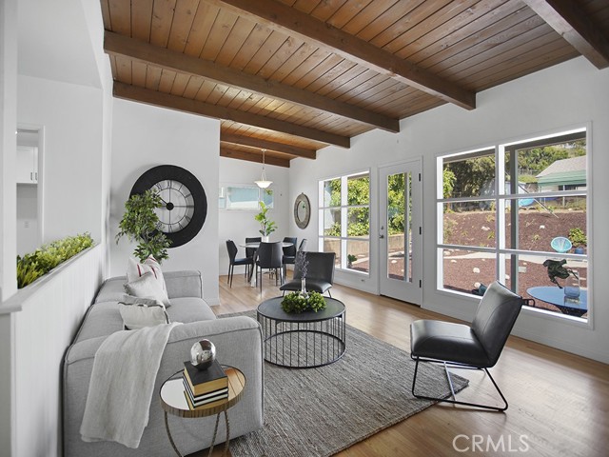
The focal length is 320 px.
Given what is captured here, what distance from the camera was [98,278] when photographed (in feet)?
9.82

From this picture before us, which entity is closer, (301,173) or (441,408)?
(441,408)

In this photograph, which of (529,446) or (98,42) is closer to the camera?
(529,446)

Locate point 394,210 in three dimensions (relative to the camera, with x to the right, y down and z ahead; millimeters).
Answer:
(1398, -274, 4930)

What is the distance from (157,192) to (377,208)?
10.9 ft

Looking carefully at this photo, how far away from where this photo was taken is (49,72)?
99.9 inches

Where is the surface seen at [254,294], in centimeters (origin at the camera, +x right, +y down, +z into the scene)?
(-83, 110, 526)

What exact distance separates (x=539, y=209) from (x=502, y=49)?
164 centimetres

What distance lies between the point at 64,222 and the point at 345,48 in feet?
9.36

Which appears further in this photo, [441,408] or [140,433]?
[441,408]

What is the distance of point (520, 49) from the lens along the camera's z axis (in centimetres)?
284

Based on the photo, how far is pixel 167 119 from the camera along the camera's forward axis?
4.39 m

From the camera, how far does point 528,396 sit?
2234mm

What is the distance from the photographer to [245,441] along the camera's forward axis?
177 cm

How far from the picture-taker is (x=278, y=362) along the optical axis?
275cm

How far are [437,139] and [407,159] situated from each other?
52 cm

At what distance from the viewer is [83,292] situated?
2.15 metres

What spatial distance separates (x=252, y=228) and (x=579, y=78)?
6093 mm

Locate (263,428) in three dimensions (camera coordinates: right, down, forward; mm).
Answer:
(-245, 1186, 1877)

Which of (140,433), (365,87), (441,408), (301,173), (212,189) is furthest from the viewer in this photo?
(301,173)

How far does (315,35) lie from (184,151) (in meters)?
2.69

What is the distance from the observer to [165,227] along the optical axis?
14.5ft

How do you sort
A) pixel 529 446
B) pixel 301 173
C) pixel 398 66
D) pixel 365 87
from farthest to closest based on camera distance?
pixel 301 173, pixel 365 87, pixel 398 66, pixel 529 446
